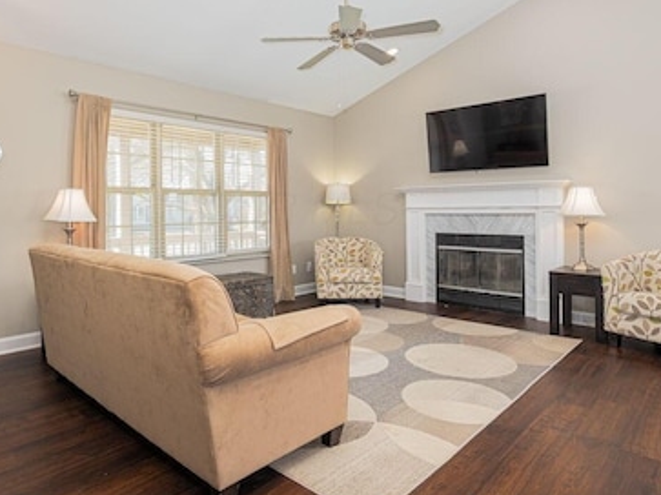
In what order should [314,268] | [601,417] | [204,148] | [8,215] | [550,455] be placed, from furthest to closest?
[314,268] > [204,148] > [8,215] > [601,417] > [550,455]

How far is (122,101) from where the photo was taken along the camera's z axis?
4.22m

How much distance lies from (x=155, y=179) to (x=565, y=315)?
4.29m

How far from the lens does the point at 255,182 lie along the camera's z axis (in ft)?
18.9

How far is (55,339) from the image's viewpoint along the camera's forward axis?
115 inches

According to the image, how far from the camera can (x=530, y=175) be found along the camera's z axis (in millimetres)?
5228

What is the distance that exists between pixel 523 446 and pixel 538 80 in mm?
3999

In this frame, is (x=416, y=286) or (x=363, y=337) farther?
(x=416, y=286)

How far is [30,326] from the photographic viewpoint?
3.76m

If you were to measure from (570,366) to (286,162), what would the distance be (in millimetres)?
3903

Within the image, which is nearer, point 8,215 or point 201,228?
point 8,215

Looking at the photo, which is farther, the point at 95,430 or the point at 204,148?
the point at 204,148

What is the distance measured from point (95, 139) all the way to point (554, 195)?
4619mm

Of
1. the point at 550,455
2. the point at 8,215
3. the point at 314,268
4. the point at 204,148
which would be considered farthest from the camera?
the point at 314,268

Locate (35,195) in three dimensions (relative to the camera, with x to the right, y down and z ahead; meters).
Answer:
(-2.59, -0.46, 3.70)

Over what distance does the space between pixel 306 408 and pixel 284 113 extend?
15.2ft

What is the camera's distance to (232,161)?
545cm

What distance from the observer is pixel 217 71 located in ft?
15.5

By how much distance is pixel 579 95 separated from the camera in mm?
4844

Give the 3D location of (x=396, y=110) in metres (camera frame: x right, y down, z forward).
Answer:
(0.84, -1.86, 6.08)

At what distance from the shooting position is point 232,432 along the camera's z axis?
71.9 inches

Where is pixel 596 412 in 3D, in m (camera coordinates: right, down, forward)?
(1.50, 0.93, 2.93)

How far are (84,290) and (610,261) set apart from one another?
4598 millimetres
